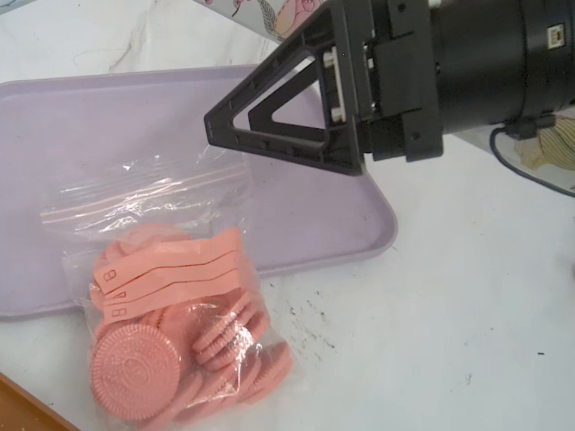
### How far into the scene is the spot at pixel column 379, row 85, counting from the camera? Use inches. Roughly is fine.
Roughly 7 in.

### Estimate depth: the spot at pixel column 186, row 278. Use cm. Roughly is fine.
Depth: 19 cm.

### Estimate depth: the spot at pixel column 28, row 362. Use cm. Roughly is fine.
That's 21 cm.

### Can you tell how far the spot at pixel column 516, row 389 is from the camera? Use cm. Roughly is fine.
It's 30 cm away.

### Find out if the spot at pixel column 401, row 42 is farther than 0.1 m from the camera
yes

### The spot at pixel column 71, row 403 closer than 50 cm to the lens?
yes

